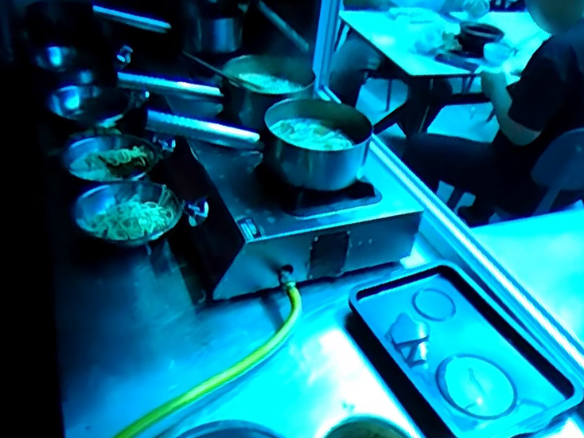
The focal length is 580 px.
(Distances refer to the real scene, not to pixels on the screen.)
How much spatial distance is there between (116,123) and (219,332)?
0.626m

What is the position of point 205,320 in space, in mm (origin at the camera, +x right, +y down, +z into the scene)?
(-134, 158, 895)

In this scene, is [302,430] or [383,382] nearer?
[302,430]

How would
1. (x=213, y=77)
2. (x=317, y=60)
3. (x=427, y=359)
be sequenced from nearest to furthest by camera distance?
(x=427, y=359)
(x=213, y=77)
(x=317, y=60)

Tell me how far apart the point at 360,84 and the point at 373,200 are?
172.0 centimetres

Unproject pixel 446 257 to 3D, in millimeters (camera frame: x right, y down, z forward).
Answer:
(279, 69, 1038)

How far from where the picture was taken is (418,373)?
833 mm

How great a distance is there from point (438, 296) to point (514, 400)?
0.208 metres

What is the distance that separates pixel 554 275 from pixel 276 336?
628 millimetres

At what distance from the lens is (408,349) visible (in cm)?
86.5

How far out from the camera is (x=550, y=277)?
3.695ft

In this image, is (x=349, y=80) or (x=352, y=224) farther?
(x=349, y=80)

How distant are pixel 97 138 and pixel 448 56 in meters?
1.377

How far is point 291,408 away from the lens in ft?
2.619

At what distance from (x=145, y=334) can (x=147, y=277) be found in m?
0.108

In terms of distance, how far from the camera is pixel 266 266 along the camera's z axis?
907 millimetres

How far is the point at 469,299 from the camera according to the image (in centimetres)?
96.1

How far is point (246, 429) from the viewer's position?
634mm

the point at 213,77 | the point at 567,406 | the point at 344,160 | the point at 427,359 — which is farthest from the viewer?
the point at 213,77

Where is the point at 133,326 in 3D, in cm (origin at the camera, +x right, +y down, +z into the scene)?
(-24.0, 16.2, 87.0)

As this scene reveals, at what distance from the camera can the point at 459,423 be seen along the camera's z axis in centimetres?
76.8

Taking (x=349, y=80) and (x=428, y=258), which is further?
(x=349, y=80)

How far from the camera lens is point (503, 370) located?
844 mm
